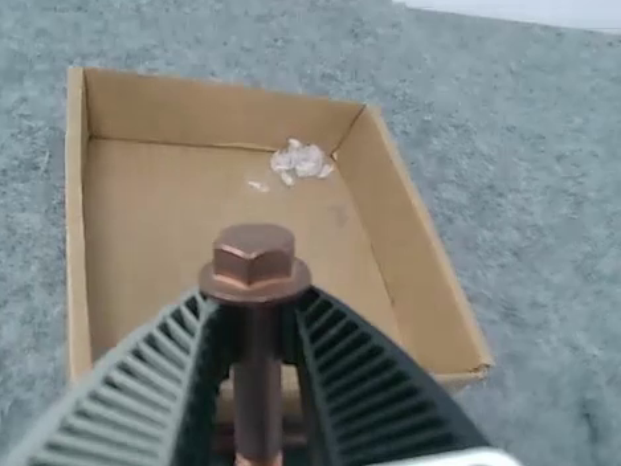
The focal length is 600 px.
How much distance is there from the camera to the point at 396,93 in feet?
1.560

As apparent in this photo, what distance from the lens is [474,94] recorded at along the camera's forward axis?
1.676 feet

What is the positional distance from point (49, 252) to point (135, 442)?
0.219 meters

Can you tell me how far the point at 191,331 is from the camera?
4.37 inches

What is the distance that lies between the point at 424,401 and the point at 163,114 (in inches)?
10.89

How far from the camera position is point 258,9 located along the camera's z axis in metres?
0.503

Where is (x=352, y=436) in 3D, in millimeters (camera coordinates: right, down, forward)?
(6, 29, 86)

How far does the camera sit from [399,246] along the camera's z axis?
12.70 inches

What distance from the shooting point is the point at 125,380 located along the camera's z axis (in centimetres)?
9.6

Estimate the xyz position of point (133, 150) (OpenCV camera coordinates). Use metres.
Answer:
(-0.099, -0.046, 0.333)

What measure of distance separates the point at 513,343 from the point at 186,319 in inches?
10.47

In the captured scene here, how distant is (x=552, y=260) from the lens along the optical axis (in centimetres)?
39.9

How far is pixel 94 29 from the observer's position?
41.5 cm

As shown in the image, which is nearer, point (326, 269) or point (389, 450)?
point (389, 450)

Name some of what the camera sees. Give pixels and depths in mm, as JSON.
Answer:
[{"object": "copper bolt", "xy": [256, 354], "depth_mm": 121}]

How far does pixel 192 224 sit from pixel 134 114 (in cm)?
7.1

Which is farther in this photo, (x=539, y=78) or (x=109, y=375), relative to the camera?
(x=539, y=78)

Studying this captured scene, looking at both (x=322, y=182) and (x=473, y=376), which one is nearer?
(x=473, y=376)
